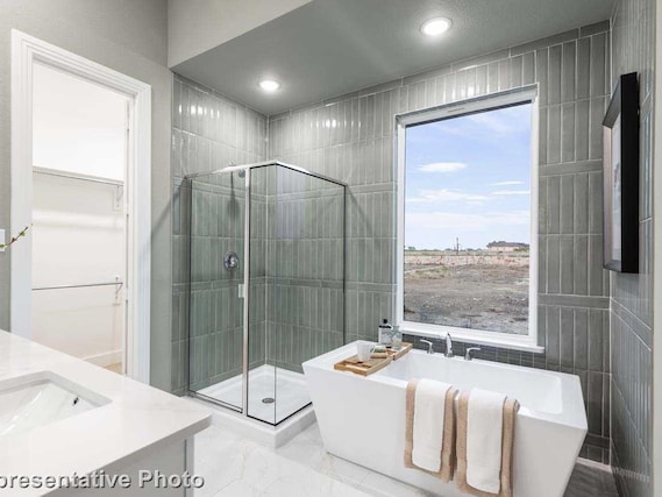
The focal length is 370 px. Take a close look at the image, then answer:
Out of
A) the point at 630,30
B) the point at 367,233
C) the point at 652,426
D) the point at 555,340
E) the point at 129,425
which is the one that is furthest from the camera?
the point at 367,233

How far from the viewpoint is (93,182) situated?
369 cm

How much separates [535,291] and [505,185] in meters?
0.74

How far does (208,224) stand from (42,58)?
55.1 inches

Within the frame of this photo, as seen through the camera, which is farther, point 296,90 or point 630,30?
point 296,90

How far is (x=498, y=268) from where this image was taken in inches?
102

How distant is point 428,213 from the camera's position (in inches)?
114

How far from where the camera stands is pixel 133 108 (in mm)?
2568

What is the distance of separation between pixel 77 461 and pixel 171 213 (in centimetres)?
240

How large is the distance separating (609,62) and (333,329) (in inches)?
101

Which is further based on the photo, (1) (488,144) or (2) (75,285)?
(2) (75,285)

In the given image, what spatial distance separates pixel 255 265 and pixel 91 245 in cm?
217

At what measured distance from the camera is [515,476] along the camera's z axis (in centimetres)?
167

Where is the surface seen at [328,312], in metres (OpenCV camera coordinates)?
(-0.02, 0.55, 3.15)

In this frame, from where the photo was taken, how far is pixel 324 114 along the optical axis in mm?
3265

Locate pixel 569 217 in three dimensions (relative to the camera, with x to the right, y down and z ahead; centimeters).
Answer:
(144, -19, 227)

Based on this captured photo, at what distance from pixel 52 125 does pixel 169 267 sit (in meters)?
1.97

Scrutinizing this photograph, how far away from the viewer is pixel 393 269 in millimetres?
2929

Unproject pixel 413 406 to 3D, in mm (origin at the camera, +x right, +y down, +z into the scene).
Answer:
(407, 785, 1840)

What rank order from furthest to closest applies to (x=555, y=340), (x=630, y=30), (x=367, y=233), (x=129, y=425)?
1. (x=367, y=233)
2. (x=555, y=340)
3. (x=630, y=30)
4. (x=129, y=425)

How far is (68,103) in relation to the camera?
3405 mm

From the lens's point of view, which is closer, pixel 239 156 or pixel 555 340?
pixel 555 340

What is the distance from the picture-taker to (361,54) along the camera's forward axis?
253 cm
